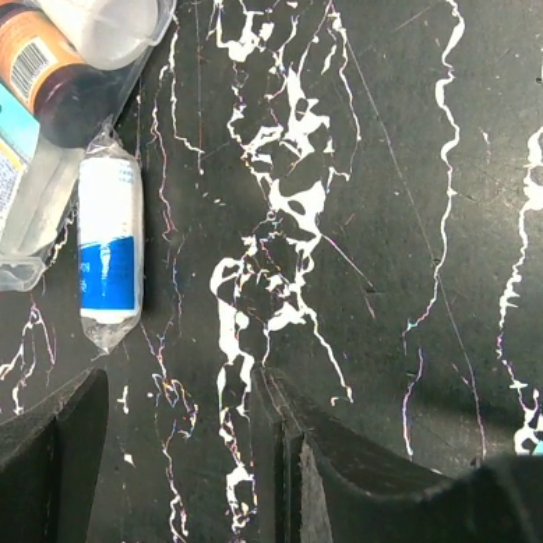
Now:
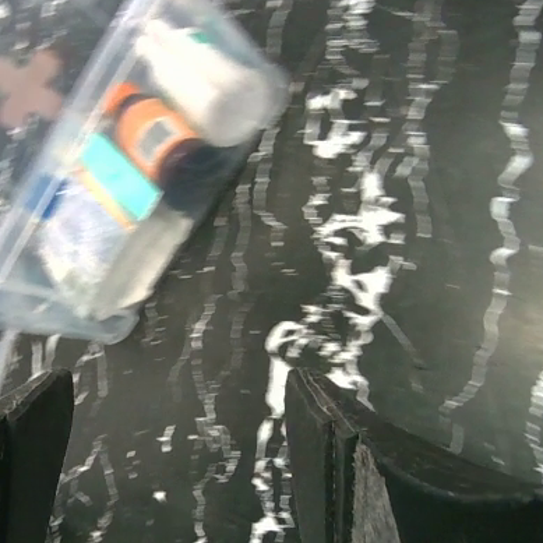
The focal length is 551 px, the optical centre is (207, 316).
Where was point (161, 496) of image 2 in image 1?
[130, 458]
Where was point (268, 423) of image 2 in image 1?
[226, 370]
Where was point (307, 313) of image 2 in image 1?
[248, 246]
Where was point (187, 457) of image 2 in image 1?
[150, 415]
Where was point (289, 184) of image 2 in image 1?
[208, 99]
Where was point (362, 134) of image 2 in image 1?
[273, 26]
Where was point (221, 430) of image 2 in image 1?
[175, 385]
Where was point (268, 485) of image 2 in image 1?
[232, 435]
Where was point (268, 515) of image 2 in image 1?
[239, 466]
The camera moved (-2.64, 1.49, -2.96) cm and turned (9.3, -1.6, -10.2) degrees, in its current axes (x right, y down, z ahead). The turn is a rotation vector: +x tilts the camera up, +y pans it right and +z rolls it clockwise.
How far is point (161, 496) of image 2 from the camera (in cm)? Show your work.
Match in image 1: (130, 458)
Lens distortion: small
With the camera's turn undone = (130, 458) rotated by (-9.3, 1.6, 10.2) degrees = (108, 541)
Parallax in x = 108 - 161 = -53 px
Pixels from centre = 108 - 207 = -99 px
Depth = (focal length * move right - pixels from centre * move ahead) / parallax = (551 * (-2.64) - (-99) * (-2.96)) / (-53) = (-1454.64 - 293.04) / (-53) = -1747.68 / (-53) = 33.0 cm
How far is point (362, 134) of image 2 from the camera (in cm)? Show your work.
Match in image 1: (273, 26)
Lens distortion: small
With the camera's turn undone = (273, 26) rotated by (-9.3, 1.6, 10.2) degrees = (323, 147)
Parallax in x = 323 - 362 = -39 px
Pixels from centre = 323 - 207 = 116 px
Depth = (focal length * move right - pixels from centre * move ahead) / parallax = (551 * (-2.64) - 116 * (-2.96)) / (-39) = (-1454.64 - (-343.36)) / (-39) = -1111.28 / (-39) = 28.5 cm
